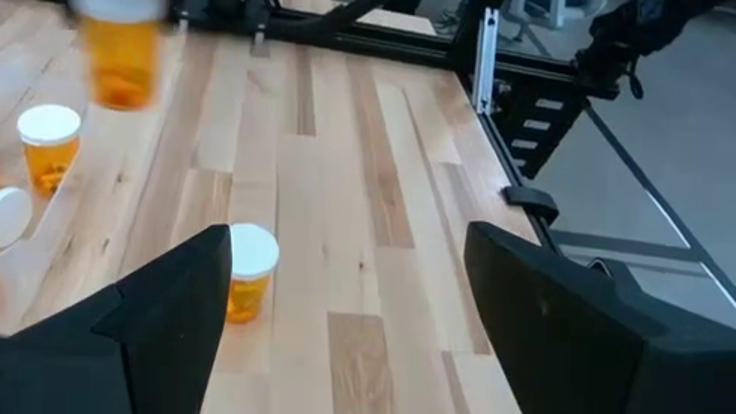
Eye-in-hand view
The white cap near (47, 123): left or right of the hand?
left

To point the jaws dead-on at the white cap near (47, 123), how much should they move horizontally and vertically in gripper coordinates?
left by 217 mm / down by 47 mm

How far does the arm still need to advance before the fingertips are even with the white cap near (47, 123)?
269 mm

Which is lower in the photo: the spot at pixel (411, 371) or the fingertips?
the spot at pixel (411, 371)

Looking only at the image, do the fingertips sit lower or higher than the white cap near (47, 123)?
lower

